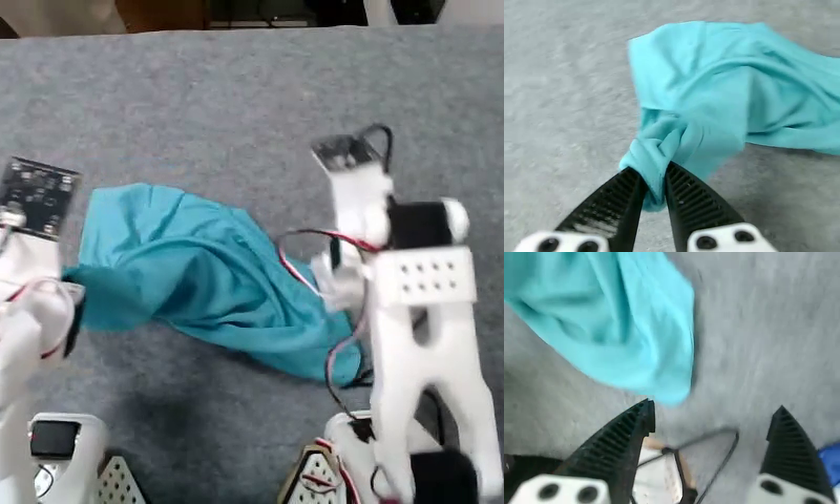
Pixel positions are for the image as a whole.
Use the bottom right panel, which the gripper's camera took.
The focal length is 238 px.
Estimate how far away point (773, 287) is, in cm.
19.6
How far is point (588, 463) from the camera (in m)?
0.085
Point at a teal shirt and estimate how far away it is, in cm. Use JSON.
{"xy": [620, 321], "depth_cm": 20.9}
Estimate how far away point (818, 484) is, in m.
0.075
